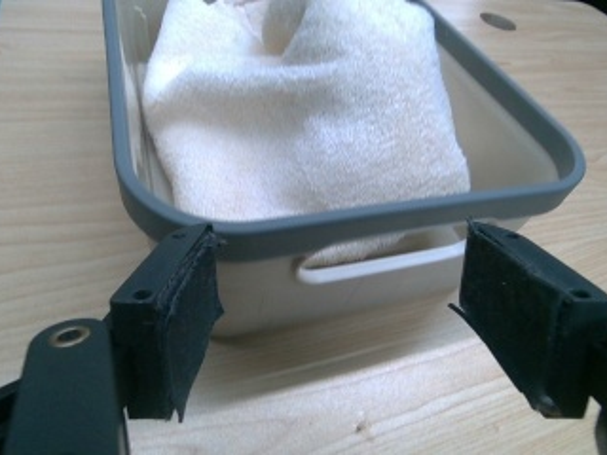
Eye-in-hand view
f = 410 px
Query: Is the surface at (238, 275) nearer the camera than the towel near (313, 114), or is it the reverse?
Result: The surface at (238, 275)
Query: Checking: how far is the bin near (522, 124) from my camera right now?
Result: 0.209 m
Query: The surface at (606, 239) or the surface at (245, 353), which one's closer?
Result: The surface at (245, 353)
